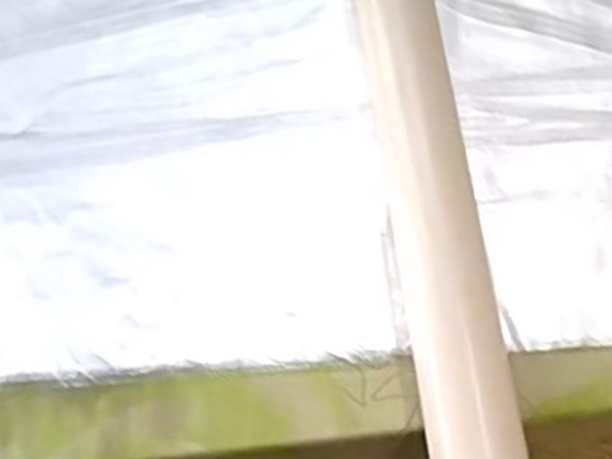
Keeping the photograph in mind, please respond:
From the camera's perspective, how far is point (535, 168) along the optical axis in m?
0.42

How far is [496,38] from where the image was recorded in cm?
44.8

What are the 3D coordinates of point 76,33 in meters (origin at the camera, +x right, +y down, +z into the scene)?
(-0.121, -0.105, 0.475)

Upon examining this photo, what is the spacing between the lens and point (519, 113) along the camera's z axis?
1.418 ft

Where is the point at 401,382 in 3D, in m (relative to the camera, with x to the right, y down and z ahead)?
(0.044, 0.068, 0.399)

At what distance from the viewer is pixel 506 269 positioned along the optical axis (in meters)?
0.41

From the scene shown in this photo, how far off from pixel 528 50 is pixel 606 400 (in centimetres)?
18.0

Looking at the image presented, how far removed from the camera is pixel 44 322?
0.42 m

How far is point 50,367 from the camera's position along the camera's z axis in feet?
1.38

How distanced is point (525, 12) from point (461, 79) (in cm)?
5.5

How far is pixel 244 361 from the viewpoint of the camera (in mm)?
412

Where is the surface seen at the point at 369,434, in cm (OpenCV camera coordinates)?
(2.9, 8.9, 39.7)

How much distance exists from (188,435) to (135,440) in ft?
0.08

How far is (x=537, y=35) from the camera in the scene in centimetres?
44.7

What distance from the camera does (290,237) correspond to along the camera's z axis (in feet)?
1.41
